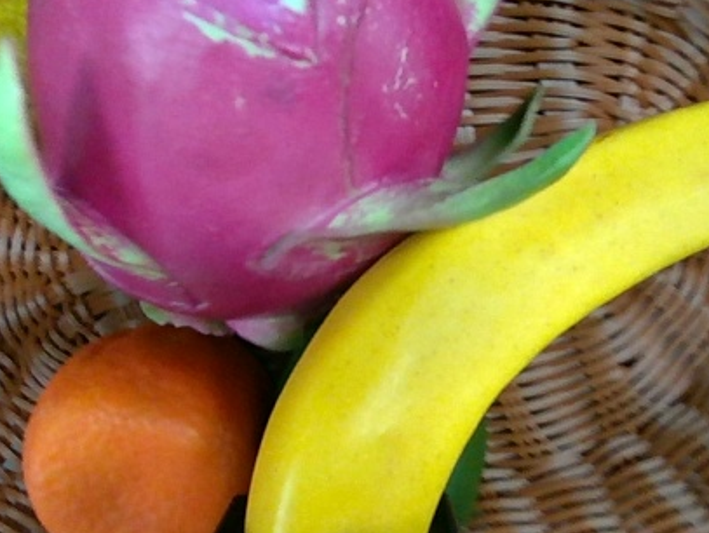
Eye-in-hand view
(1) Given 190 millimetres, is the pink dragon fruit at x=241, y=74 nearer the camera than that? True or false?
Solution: True.
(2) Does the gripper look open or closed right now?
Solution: Can't tell for sure
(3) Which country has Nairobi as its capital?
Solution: Kenya
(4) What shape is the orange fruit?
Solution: Round
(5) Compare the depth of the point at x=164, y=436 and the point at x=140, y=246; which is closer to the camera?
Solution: The point at x=140, y=246.
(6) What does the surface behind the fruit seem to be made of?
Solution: It seems to be made of woven wicker or a similar brown material.
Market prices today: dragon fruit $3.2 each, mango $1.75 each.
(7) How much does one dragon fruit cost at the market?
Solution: $3.2
